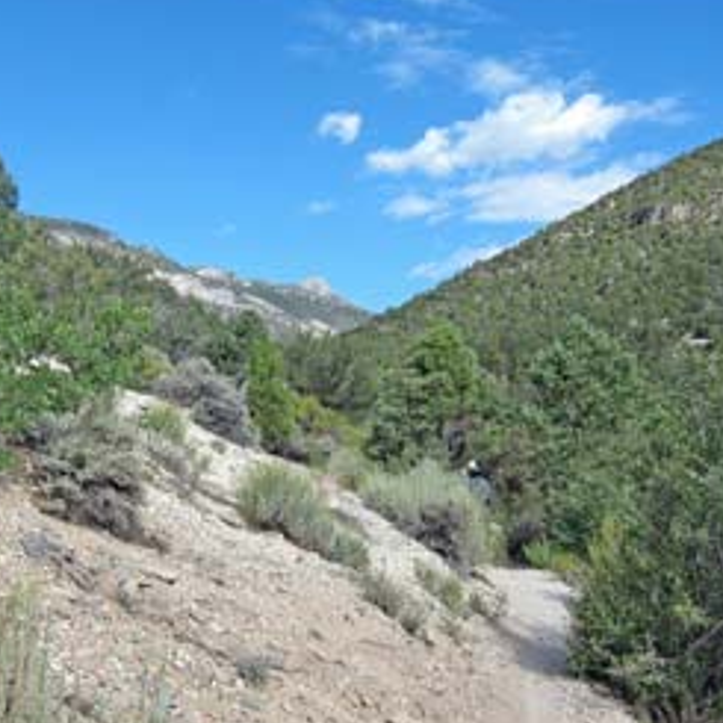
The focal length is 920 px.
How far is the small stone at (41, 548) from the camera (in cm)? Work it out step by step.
Opposite edges: (21, 540), (66, 555)
Real size ≈ 31.5 cm
Size in pixels = √((66 − 21)² + (555 − 540)²) = 47 px
Depth = focal length × real size ÷ size in pixels = 920 × 31.5 ÷ 47 = 616.6 cm
